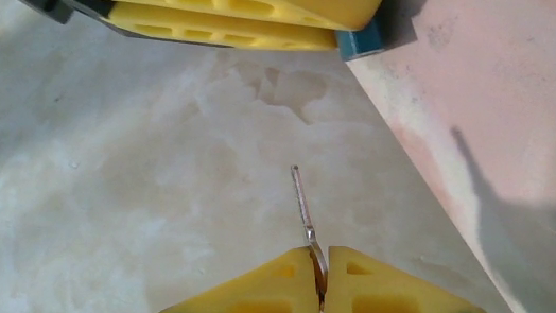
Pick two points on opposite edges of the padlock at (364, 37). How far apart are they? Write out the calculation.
Real size ≈ 1.1 cm
Edges: (339, 46), (380, 33)
Apparent size = √((380 − 339)² + (46 − 33)²) = 43 px
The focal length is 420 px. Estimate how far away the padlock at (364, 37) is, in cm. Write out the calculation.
Distance from the camera = focal length × real size / apparent size = 420 × 1.1 / 43 = 10.7 cm
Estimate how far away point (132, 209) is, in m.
0.206
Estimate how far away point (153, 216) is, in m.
0.201
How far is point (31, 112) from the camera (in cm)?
26.2
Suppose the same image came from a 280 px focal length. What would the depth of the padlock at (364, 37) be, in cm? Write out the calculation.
Distance from the camera = focal length × real size / apparent size = 280 × 1.1 / 43 = 7.2 cm
